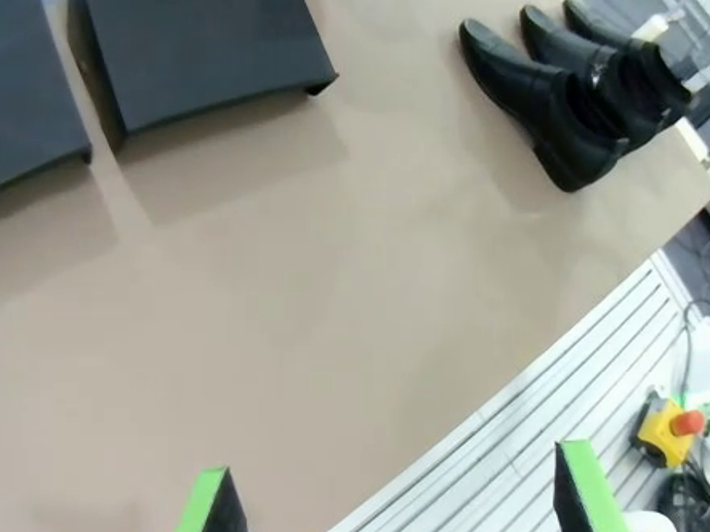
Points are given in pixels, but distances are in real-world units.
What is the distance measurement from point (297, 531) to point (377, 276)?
246 mm

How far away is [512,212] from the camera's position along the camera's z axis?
0.660 metres

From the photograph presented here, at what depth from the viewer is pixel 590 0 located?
114.20 inches

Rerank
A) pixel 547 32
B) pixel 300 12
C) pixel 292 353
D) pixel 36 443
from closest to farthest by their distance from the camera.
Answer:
pixel 36 443 < pixel 292 353 < pixel 300 12 < pixel 547 32

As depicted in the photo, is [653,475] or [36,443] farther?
[653,475]

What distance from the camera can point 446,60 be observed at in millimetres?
720

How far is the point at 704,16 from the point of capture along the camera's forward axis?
11.025 ft

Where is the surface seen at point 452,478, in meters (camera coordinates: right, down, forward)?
(0.115, 0.251, 0.652)

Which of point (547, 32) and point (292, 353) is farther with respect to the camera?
point (547, 32)

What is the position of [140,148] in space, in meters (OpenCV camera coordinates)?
(-0.200, -0.111, 0.513)

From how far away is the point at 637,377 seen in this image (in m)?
0.826

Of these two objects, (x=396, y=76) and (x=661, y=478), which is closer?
(x=396, y=76)

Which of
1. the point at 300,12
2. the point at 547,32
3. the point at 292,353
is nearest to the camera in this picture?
the point at 292,353

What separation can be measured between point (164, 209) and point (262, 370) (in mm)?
167

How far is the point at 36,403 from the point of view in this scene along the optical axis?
397 millimetres

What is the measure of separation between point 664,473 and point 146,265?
791 mm

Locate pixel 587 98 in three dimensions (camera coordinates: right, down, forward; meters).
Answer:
(0.282, -0.210, 0.660)

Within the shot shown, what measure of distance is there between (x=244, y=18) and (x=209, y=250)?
22.1 centimetres

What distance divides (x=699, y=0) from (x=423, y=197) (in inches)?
158.01

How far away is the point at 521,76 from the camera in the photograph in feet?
2.238

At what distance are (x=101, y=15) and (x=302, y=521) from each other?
18.13 inches

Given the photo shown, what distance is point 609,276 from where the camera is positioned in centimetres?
68.7

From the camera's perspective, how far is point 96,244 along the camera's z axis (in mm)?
463
